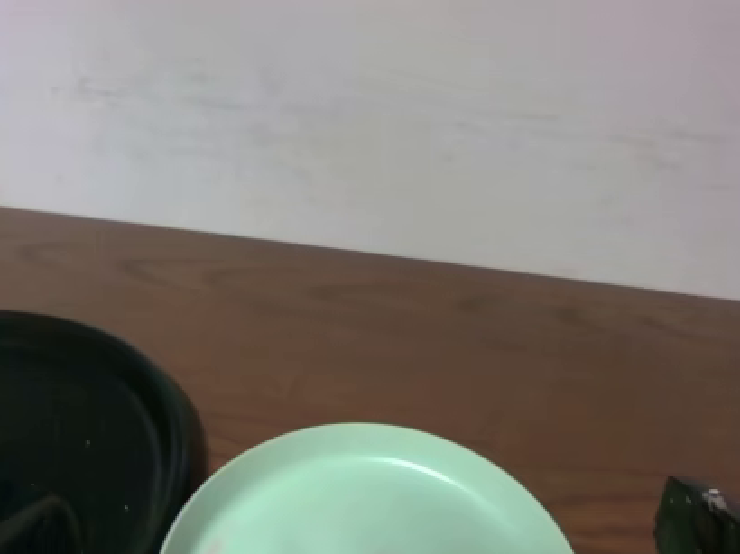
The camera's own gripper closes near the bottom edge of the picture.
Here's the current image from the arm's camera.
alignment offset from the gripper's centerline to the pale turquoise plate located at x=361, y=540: right by 5mm; down by 148mm
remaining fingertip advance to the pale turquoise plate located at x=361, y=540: 148mm
